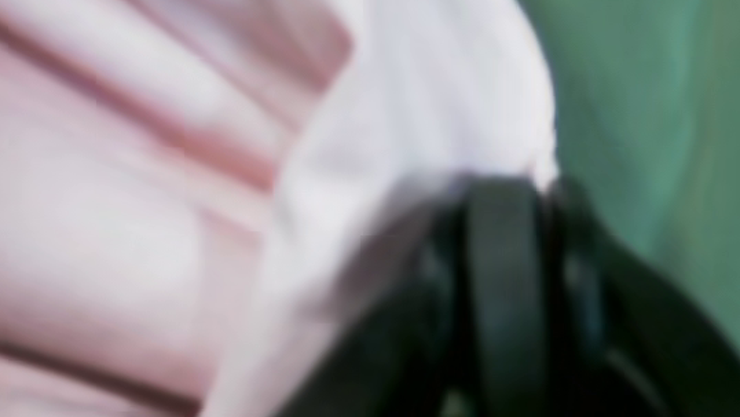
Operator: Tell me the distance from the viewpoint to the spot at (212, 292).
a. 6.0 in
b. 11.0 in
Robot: a
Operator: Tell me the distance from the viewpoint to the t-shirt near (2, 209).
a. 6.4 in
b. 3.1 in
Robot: a
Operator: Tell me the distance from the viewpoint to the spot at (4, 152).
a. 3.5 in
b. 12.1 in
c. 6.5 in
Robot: c
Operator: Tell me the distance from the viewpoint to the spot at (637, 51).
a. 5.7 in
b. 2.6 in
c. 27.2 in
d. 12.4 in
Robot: a
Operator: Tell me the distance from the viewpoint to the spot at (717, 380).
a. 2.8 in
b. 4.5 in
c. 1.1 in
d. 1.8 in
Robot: a
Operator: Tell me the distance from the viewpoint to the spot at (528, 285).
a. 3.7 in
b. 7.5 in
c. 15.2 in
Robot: a
